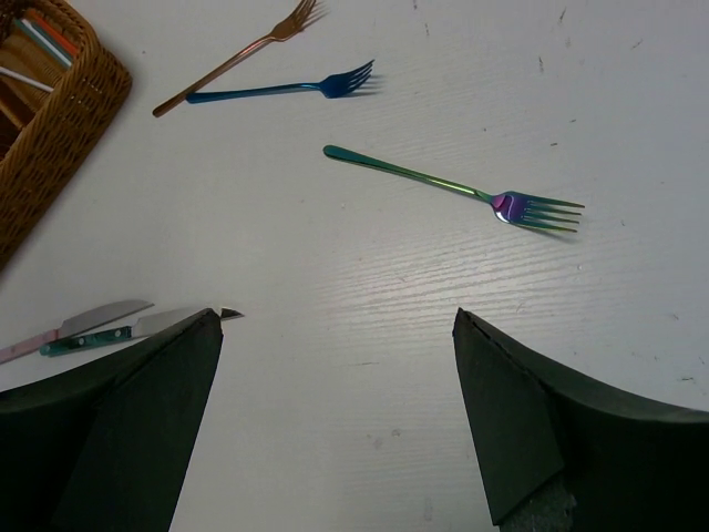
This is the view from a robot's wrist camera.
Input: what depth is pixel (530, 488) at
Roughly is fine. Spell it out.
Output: Nine centimetres.
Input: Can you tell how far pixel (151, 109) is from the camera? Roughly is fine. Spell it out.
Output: Forty-seven centimetres.
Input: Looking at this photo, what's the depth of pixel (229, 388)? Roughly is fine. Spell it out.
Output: Thirty-six centimetres.
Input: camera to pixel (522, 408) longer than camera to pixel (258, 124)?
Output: Nope.
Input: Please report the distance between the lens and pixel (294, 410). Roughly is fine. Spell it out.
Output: Thirty-three centimetres.
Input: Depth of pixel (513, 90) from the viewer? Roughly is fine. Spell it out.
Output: Thirty-three centimetres.
